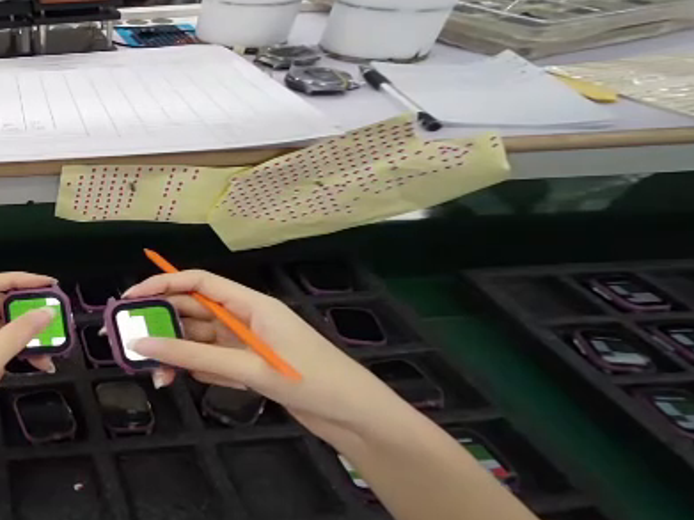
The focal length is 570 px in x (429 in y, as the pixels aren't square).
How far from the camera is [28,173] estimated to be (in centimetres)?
31.7

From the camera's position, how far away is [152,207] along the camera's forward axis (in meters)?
0.391

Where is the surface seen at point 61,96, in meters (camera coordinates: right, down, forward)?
(-0.182, -0.160, 0.382)

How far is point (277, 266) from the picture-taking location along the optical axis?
1.938 feet

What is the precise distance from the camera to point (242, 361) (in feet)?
0.943

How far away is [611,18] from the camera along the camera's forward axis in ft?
2.131

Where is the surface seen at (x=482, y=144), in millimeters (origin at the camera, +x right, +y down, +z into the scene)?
(77, -98, 451)

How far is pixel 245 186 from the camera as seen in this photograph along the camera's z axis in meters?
0.405

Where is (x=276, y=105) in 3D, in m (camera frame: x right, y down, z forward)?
(-0.038, -0.144, 0.433)

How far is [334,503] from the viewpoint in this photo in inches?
16.99

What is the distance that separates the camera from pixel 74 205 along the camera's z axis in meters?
0.359

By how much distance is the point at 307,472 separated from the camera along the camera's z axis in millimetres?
446

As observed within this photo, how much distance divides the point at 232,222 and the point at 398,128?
126 mm
